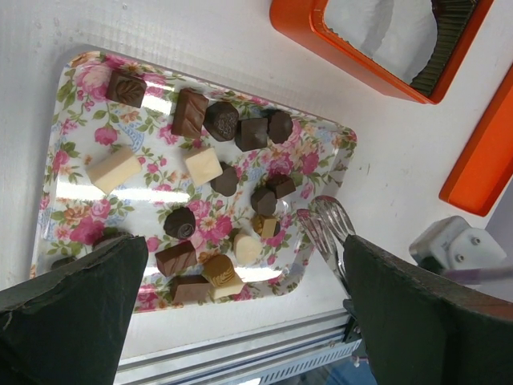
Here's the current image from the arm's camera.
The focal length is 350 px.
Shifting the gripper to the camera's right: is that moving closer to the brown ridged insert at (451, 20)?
Yes.
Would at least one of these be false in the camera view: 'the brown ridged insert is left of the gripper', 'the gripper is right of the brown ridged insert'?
Yes.
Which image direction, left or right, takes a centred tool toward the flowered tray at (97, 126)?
Left.
